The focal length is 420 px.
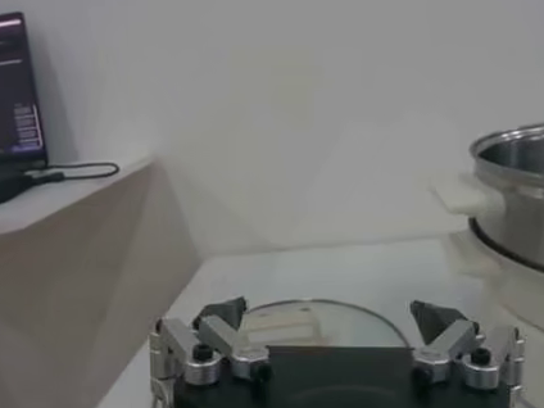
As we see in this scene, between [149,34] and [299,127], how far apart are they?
290mm

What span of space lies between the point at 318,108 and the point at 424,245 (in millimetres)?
287

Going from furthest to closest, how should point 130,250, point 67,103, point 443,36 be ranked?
point 130,250
point 67,103
point 443,36

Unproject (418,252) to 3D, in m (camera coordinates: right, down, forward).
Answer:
(0.239, 0.078, 0.664)

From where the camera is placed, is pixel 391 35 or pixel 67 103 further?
pixel 67 103

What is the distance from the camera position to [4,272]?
0.912 meters

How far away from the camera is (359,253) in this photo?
69.9cm

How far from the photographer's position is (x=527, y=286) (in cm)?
31.2

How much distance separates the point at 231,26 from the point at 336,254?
409 mm

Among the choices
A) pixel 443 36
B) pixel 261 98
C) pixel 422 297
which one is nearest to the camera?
pixel 422 297

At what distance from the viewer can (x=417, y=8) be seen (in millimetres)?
622

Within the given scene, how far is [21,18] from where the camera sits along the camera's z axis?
72.0 centimetres

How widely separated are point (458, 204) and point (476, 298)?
24.8 centimetres

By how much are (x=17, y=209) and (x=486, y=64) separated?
2.196 ft

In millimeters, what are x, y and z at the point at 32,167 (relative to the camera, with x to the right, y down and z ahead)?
(-396, -61, 742)

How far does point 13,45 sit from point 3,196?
12.91 inches

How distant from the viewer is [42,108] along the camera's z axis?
2.581 feet

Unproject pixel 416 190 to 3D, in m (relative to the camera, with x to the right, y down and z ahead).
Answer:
(0.247, -0.023, 0.699)

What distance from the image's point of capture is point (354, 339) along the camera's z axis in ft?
1.599

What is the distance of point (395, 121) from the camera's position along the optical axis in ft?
2.212

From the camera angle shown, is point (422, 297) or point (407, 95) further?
point (407, 95)

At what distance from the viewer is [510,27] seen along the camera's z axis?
0.604m

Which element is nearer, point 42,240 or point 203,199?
point 203,199
